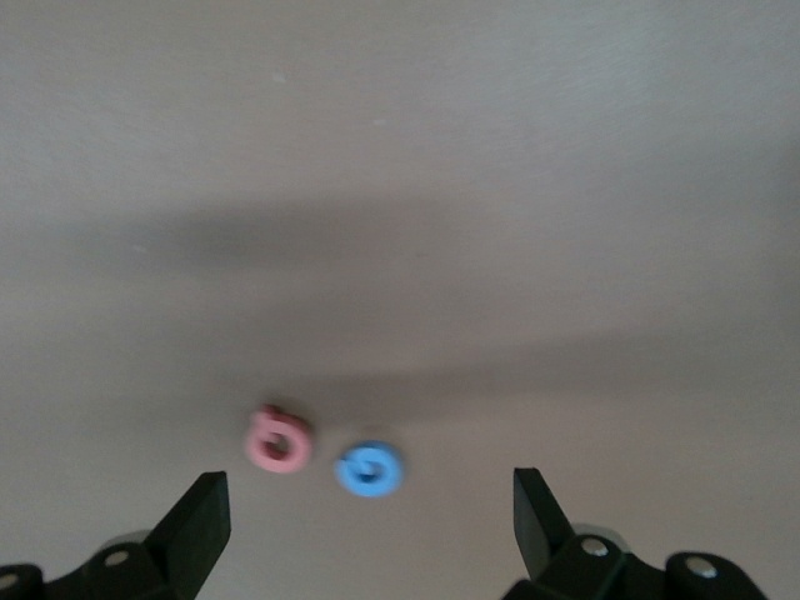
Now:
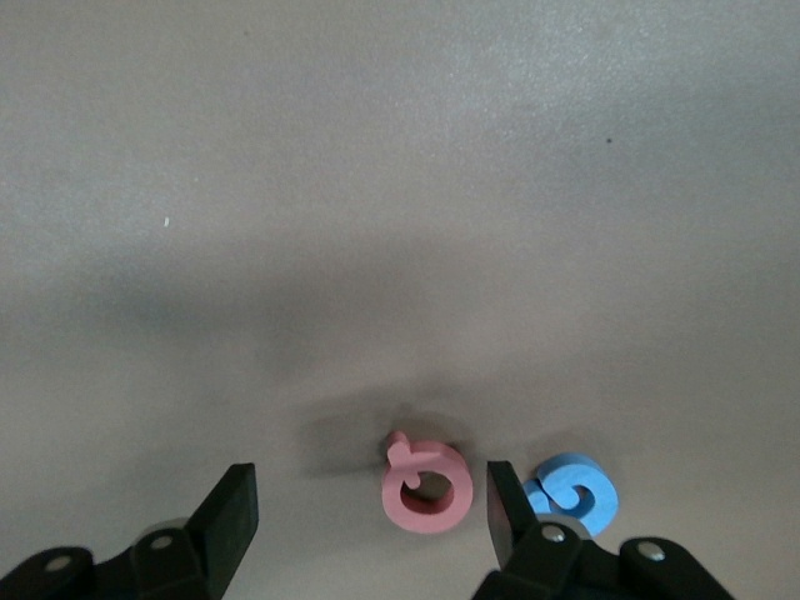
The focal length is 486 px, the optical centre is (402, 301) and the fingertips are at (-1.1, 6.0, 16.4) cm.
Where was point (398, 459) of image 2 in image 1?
[260, 422]
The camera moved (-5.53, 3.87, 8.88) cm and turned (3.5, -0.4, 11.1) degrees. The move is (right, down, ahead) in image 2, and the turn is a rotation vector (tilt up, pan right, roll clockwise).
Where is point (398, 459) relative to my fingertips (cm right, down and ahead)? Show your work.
In image 1: (260, 422)
Lens distortion: small
Corrected for the turn = (260, 422) rotated by (-3.5, 0.4, -11.1) degrees = (290, 479)
Parallax in x = 290 - 398 = -108 px
Pixels from centre = 290 - 402 = -112 px
Depth = (focal length · move right - pixels from centre · move ahead) / parallax = (486 · (-5.53) - (-112) · 8.88) / (-108) = (-2687.58 - (-994.56)) / (-108) = -1693.02 / (-108) = 15.7 cm
Right of the camera = (x - centre x) · depth / focal length = (398 - 402) · 15.7 / 486 = -0.1 cm
Down from the camera = (y - centre y) · depth / focal length = (459 - 301) · 15.7 / 486 = 5.1 cm
Offset = (right, down, depth) - fingertips = (-0.1, 5.1, 15.7) - (-1.1, 6.0, 16.4) = (1.0, -0.9, -0.7) cm
Between the fingers? yes
